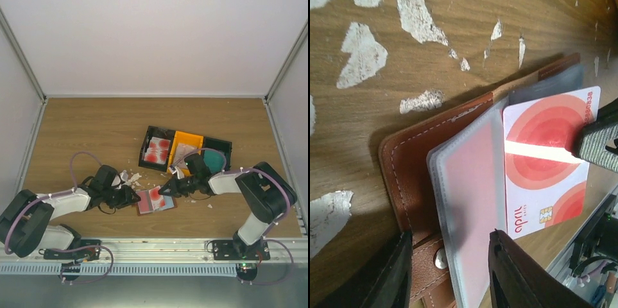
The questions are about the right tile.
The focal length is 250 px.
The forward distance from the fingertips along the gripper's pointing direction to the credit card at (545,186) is 5.4 cm.
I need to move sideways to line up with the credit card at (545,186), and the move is 5.6 cm right.
